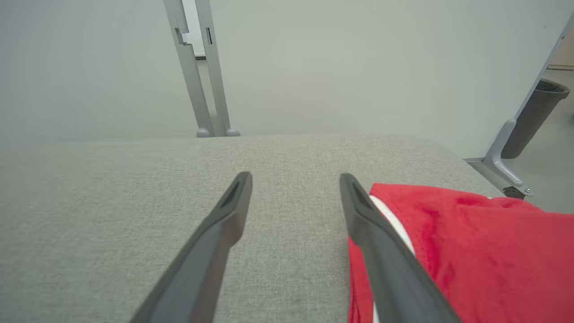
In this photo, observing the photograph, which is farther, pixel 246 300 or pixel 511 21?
pixel 511 21

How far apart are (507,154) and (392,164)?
0.82 meters

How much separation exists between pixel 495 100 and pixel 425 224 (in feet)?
2.59

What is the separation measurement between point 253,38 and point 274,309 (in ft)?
1.82

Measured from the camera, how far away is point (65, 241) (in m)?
0.19

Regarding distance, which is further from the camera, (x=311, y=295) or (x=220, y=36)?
(x=220, y=36)

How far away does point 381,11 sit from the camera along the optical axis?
1.690 ft

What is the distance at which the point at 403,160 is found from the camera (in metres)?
0.32

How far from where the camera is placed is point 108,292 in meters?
0.16

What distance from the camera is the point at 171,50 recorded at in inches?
21.38

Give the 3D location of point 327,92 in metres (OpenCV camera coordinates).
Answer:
(0.118, -0.189, 0.620)

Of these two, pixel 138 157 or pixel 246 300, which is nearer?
pixel 246 300

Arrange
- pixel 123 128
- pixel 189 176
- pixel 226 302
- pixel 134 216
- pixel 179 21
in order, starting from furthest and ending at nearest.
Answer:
pixel 123 128
pixel 179 21
pixel 189 176
pixel 134 216
pixel 226 302

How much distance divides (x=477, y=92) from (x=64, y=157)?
991 millimetres

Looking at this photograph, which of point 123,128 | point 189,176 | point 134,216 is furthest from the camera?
point 123,128

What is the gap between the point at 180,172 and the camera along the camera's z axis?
0.28m

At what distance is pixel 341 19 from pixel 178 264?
60.6cm

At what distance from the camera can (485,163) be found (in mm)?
812

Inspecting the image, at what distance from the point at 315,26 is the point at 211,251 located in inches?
22.90

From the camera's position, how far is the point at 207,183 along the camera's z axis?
10.15 inches

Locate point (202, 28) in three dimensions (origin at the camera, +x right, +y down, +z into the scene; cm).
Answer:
(-19.6, -30.8, 51.6)

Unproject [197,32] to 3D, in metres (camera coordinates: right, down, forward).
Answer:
(-0.210, -0.307, 0.526)

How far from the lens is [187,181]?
261 mm
